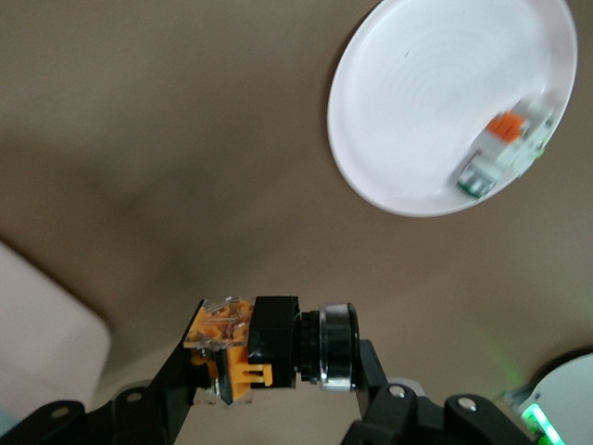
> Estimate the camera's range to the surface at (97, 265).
33.9 centimeters from the camera.
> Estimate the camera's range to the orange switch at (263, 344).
13.0 centimeters from the camera.
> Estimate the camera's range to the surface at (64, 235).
31.9 centimeters from the camera.
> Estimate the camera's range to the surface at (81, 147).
27.9 centimeters from the camera.
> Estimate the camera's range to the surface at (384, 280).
37.7 centimeters from the camera.
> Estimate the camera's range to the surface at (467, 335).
43.4 centimeters from the camera.
